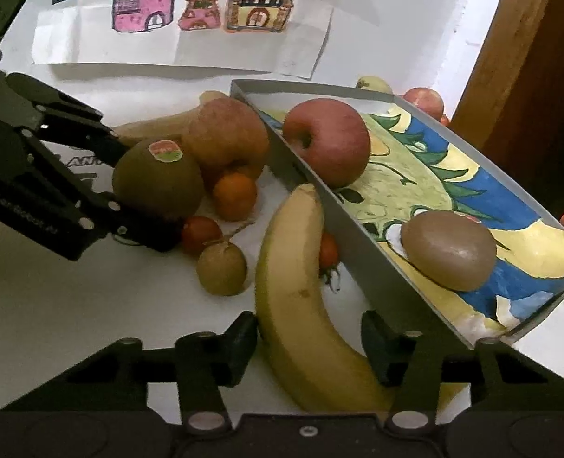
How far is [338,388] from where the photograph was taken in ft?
0.371

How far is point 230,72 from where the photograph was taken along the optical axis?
0.414 metres

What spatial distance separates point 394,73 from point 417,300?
44.4 cm

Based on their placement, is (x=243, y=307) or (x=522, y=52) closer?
(x=243, y=307)

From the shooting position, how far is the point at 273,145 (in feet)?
0.901

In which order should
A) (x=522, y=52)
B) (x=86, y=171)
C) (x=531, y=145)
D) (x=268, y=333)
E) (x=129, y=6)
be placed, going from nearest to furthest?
(x=268, y=333) < (x=86, y=171) < (x=129, y=6) < (x=522, y=52) < (x=531, y=145)

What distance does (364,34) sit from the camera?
42.6 centimetres

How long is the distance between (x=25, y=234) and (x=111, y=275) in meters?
0.069

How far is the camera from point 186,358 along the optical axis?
81mm

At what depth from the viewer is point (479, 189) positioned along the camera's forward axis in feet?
1.152

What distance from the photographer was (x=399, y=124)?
1.469ft

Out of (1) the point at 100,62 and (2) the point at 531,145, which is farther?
(2) the point at 531,145

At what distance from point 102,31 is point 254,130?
0.266m

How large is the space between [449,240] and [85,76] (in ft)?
1.398

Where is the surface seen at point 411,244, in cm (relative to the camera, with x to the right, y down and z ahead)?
(8.1, 0.9, 20.9)

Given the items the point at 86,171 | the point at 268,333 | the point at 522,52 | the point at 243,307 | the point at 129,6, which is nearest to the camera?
the point at 268,333

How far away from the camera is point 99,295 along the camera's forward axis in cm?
16.9

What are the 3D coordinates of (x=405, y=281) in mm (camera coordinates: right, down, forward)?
(60, 26, 163)

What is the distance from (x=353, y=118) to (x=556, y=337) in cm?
24.1

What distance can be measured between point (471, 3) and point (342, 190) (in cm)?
43.1

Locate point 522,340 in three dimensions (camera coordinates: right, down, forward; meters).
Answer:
(0.172, 0.081, 0.197)

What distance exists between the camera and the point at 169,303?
0.176 metres
